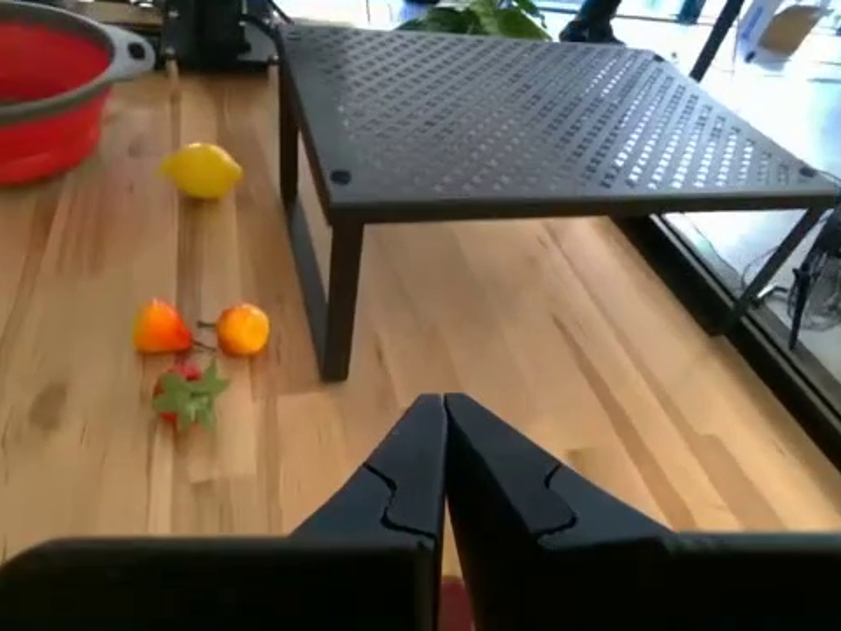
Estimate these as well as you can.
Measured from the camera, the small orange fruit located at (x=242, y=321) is 13.6 inches away.
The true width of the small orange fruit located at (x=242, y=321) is 1.2 inches.
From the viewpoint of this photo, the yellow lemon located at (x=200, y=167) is 17.1 inches away.
